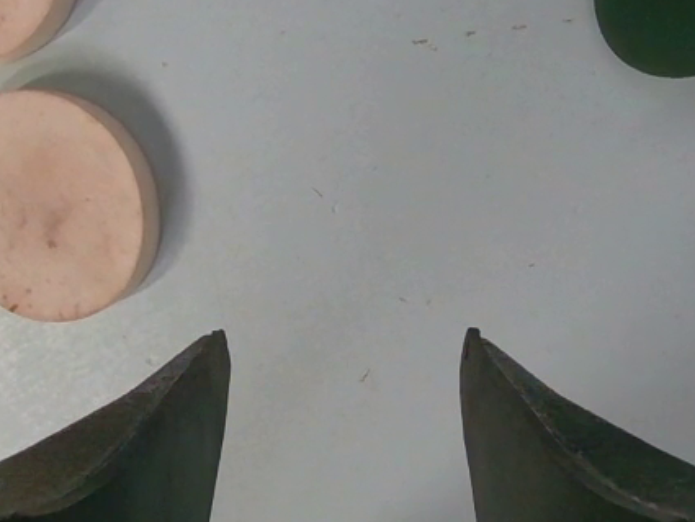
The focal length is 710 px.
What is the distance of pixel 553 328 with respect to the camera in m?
0.24

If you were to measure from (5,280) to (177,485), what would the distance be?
0.20 meters

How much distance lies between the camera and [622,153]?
22.7 cm

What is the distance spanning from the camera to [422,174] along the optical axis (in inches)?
9.50

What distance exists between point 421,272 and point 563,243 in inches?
1.94

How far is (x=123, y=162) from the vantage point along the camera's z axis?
248 millimetres

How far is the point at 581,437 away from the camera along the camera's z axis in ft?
0.30

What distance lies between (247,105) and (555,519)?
0.19 meters

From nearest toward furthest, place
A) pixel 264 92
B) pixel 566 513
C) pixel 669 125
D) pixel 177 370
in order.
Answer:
pixel 566 513 < pixel 177 370 < pixel 669 125 < pixel 264 92

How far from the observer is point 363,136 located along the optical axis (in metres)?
0.24

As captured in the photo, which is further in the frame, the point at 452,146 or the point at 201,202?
the point at 201,202

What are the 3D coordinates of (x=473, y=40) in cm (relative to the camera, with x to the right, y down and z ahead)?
(4.1, -7.1, 22.7)

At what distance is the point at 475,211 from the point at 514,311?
0.04 m

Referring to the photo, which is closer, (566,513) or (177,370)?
(566,513)

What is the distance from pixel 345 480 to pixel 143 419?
0.636 feet

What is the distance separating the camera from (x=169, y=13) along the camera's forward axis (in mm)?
245

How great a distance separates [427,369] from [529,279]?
0.162 ft

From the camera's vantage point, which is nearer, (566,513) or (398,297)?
(566,513)

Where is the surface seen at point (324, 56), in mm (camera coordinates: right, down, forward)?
(-8, -69, 239)

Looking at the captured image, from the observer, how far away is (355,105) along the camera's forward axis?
0.788 feet

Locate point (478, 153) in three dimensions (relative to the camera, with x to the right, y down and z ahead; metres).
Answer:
(0.044, -0.036, 0.236)

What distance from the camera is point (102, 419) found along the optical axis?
0.10 meters

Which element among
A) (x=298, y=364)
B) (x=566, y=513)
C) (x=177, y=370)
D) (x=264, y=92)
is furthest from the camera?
(x=298, y=364)
